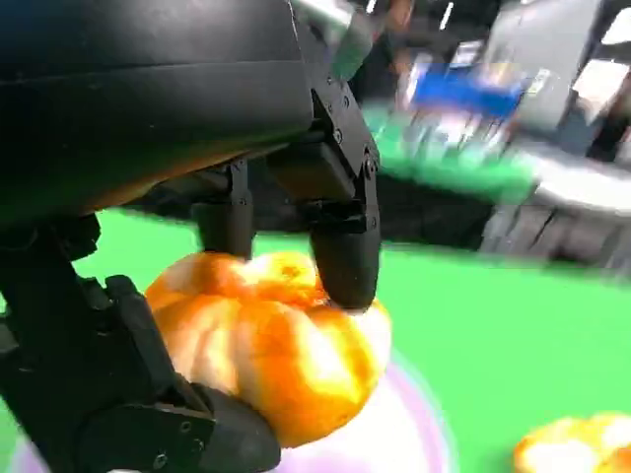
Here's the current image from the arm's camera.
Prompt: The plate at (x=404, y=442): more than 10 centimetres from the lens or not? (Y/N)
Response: Y

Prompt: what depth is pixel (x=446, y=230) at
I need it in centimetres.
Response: From the viewpoint of this photo, pixel (x=446, y=230) is 90.5 centimetres away.

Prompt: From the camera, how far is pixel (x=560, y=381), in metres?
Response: The camera sees pixel (x=560, y=381) at a depth of 0.313 metres.

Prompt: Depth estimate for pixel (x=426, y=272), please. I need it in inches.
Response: The z-distance from the camera to pixel (x=426, y=272) is 18.5 inches.

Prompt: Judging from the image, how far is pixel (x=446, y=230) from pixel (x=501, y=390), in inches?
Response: The direct distance between pixel (x=446, y=230) and pixel (x=501, y=390) works out to 25.5 inches.

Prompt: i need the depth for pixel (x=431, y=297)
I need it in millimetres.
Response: The camera sees pixel (x=431, y=297) at a depth of 412 millimetres.

